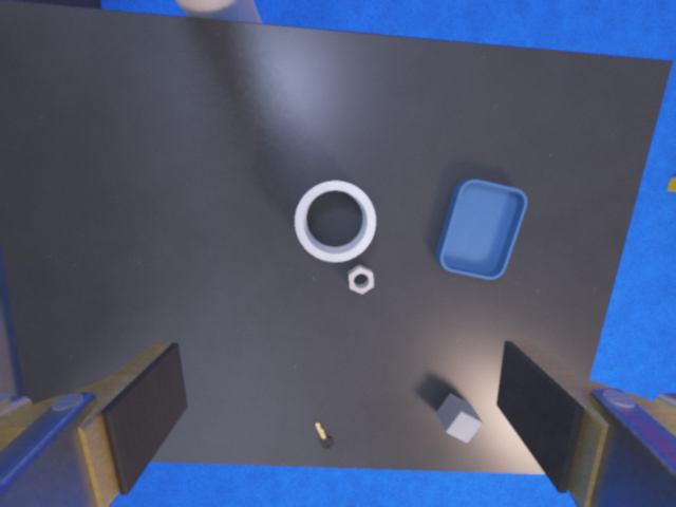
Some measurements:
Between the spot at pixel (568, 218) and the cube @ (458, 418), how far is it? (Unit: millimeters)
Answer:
Approximately 317 millimeters.
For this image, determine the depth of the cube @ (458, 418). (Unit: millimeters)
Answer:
Approximately 413 millimeters.
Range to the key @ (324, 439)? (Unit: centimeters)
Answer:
About 45.6 centimeters.
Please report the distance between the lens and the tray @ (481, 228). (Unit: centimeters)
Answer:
Depth: 39.6 centimeters.
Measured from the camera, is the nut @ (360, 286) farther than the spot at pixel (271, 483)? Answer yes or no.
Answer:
no
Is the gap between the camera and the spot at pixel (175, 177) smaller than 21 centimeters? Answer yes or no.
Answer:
no
